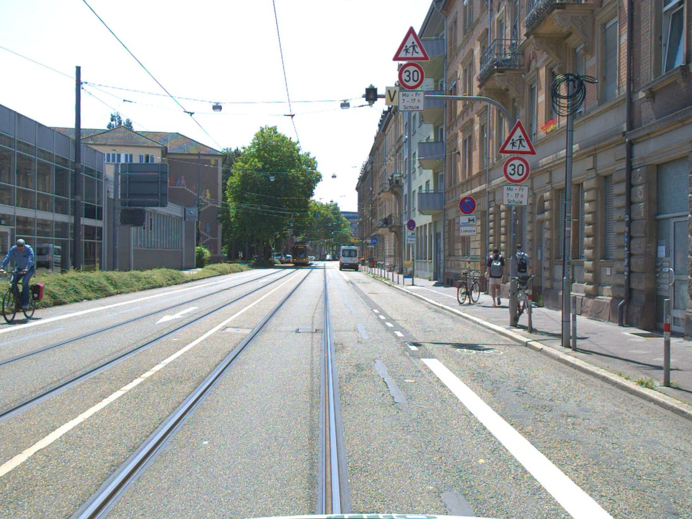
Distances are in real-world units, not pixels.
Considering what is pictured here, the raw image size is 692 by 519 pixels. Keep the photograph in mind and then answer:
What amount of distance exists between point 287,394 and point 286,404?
567mm

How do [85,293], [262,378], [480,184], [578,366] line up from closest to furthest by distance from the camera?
[262,378] < [578,366] < [85,293] < [480,184]

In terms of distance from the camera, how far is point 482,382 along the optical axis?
9.09 m

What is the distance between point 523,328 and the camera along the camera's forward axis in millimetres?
15218

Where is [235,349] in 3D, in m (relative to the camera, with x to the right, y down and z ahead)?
(-1.85, 1.44, 11.73)

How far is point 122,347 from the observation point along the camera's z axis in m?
11.7

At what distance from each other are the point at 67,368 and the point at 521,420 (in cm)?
601

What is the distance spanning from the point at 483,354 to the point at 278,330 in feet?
16.1

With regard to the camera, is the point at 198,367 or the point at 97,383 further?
the point at 198,367

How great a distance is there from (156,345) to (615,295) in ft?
34.8

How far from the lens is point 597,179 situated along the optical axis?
1740cm

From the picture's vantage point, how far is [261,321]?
16.8 meters

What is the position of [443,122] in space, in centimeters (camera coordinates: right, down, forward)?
(588, -787, 4217)

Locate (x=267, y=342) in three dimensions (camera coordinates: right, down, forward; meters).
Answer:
(-1.42, 1.45, 12.75)

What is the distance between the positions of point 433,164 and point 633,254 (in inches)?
1049

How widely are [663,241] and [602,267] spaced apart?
9.28 ft

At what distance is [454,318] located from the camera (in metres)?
18.6

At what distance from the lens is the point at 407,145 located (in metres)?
55.2

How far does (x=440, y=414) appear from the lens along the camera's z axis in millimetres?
7062

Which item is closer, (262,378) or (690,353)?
(262,378)

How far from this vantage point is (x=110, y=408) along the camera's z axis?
22.9 feet

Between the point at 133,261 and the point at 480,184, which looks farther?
the point at 133,261

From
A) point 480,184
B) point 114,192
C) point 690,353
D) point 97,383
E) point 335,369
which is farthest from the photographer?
point 114,192
